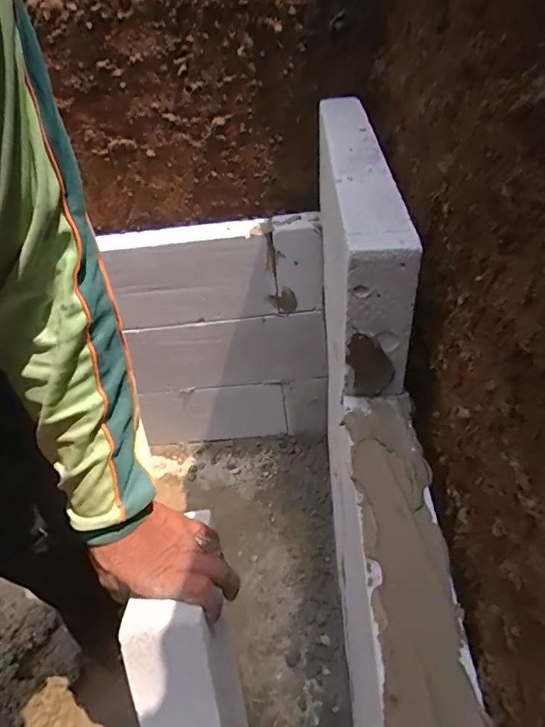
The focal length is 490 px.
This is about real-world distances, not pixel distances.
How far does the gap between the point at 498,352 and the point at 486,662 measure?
24.5 centimetres

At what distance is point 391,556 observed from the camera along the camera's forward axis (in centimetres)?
45.3

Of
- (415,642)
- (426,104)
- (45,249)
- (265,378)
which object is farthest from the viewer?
(265,378)

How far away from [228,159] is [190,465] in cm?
77.0

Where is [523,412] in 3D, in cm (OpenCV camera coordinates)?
(17.7, 3.4, 34.7)

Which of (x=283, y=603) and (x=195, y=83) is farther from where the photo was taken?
(x=283, y=603)

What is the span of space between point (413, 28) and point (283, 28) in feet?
0.821

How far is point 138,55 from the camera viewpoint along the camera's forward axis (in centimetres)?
86.9

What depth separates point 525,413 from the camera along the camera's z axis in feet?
1.132

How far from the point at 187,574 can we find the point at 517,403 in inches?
13.02

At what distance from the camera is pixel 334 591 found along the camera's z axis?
40.58 inches

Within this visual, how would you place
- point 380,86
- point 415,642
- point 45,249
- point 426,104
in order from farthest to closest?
point 380,86
point 426,104
point 415,642
point 45,249

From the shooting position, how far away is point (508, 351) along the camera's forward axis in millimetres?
366

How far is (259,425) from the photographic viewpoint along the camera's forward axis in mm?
1308

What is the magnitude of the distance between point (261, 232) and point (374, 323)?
505mm

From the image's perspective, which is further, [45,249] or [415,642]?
[415,642]

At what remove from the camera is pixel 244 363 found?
119.7 cm

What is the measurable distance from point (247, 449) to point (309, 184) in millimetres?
706

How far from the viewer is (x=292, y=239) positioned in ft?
3.230

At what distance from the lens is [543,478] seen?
1.015 feet

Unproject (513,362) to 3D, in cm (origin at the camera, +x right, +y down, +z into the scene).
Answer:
(17.6, -0.1, 36.1)

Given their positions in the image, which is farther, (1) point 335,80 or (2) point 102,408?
(1) point 335,80

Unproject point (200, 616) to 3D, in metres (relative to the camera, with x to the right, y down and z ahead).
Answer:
(-0.066, 0.232, 0.453)
